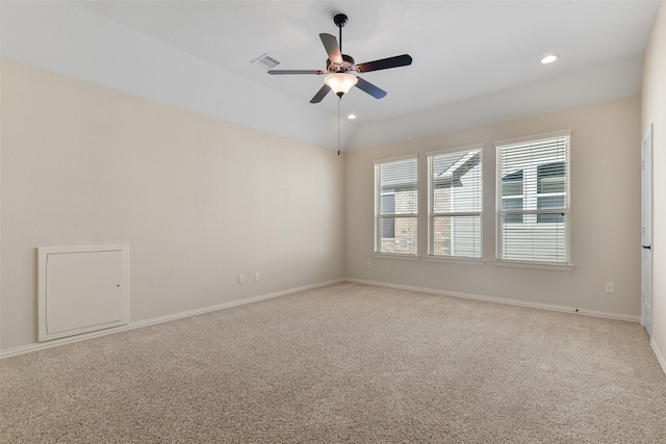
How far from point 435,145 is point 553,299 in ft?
9.66

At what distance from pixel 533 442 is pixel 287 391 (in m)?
1.48

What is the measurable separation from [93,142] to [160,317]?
6.91ft

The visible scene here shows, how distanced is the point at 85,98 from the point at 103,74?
31 centimetres

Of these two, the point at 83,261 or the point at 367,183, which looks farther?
the point at 367,183

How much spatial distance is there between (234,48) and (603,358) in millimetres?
4734

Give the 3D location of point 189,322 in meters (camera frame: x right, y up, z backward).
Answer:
(-1.72, -1.21, -3.90)

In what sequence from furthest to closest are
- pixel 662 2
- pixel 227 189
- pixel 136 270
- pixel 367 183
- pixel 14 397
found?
pixel 367 183 → pixel 227 189 → pixel 136 270 → pixel 662 2 → pixel 14 397

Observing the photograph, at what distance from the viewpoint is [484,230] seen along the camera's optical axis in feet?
16.7

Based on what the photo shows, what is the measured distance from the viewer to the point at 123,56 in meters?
3.40

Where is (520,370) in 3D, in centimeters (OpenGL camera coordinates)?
(150, -119, -260)

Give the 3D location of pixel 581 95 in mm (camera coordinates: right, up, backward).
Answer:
(3220, 1647, -4215)

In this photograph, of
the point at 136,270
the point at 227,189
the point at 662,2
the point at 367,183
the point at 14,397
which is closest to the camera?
the point at 14,397

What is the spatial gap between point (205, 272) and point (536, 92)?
16.9ft

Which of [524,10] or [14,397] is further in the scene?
[524,10]

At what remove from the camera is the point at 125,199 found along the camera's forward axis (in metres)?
3.65

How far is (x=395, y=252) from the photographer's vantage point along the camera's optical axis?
610 centimetres

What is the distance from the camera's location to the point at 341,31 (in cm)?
331

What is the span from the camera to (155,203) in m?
3.92

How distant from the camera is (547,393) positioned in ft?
7.35

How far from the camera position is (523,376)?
249 cm

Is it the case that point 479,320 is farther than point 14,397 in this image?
Yes

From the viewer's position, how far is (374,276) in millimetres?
6379
